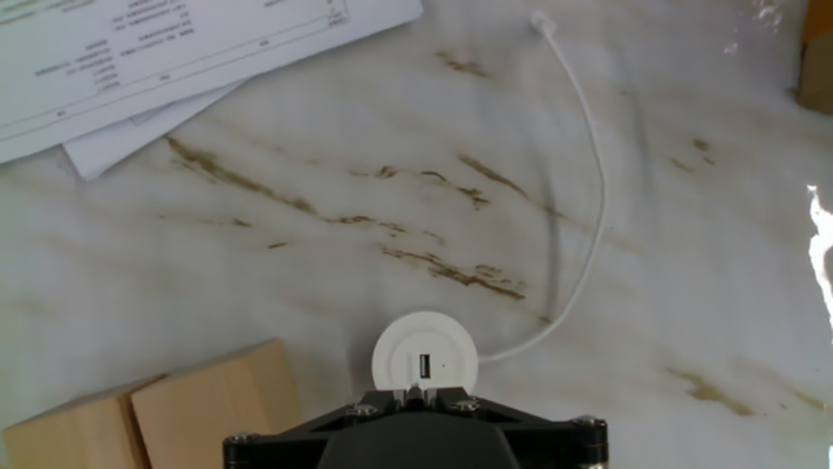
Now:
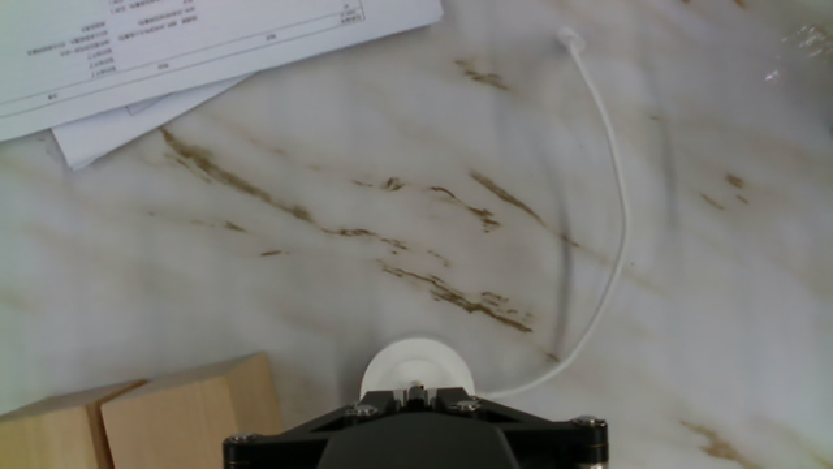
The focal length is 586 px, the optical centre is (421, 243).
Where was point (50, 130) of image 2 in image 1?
[60, 146]
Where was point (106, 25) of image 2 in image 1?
[107, 43]
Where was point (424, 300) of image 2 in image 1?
[423, 277]
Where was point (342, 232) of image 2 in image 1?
[343, 220]
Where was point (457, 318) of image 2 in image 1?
[455, 291]
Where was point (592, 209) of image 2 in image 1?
[573, 181]
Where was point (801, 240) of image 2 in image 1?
[766, 195]
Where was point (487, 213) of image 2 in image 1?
[476, 191]
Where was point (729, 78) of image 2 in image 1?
[689, 52]
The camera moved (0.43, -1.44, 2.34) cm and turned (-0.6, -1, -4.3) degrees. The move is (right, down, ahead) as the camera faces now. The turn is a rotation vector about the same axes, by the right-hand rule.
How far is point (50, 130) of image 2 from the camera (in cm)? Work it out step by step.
In image 1: (60, 146)
Lens distortion: small
Without the rotation = (60, 146) rotated by (0.6, 1, 4.3) degrees = (82, 115)
Disparity in x = 82 - 50 = 32 px
Pixels from centre = 82 - 421 = -339 px
Depth = (focal length * move right - pixels from centre * move ahead) / disparity = (586 * 0.43 - (-339) * 2.34) / 32 = (251.98 - (-793.26)) / 32 = 1045.24 / 32 = 32.7 cm
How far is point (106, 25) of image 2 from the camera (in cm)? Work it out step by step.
In image 1: (107, 43)
Lens distortion: small
Without the rotation = (107, 43) rotated by (0.6, 1, 4.3) degrees = (135, 15)
Disparity in x = 135 - 106 = 29 px
Pixels from centre = 135 - 421 = -286 px
Depth = (focal length * move right - pixels from centre * move ahead) / disparity = (586 * 0.43 - (-286) * 2.34) / 29 = (251.98 - (-669.24)) / 29 = 921.22 / 29 = 31.8 cm
